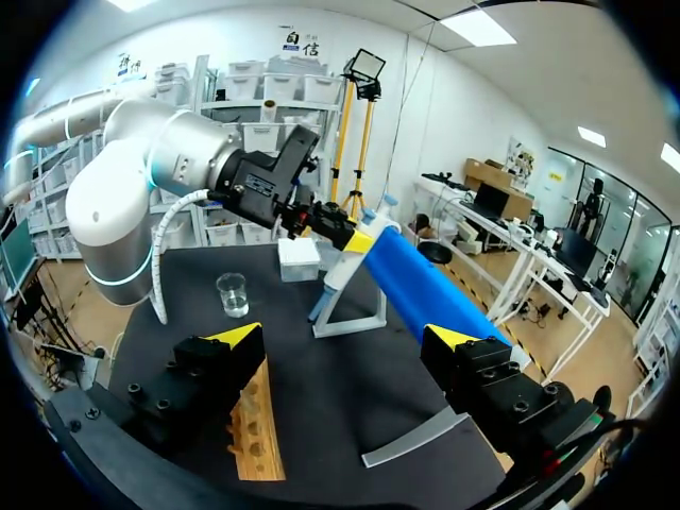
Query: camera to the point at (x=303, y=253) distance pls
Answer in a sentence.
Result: The point at (x=303, y=253) appears at a camera distance of 0.604 metres.
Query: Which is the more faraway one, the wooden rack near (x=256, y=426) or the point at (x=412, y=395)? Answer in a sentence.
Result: Comparing how far the wooden rack near (x=256, y=426) and the point at (x=412, y=395) are from the camera, the farther is the point at (x=412, y=395).
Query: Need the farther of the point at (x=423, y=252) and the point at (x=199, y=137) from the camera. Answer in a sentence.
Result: Of the point at (x=423, y=252) and the point at (x=199, y=137), the more remote from the camera is the point at (x=423, y=252).
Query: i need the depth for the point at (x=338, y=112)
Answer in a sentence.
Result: Measured from the camera, the point at (x=338, y=112) is 1.551 metres away.
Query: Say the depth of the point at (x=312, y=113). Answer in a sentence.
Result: Measured from the camera, the point at (x=312, y=113) is 1.411 metres away.
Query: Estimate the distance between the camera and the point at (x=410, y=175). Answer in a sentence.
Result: The distance from the camera to the point at (x=410, y=175) comes out to 2.670 metres.
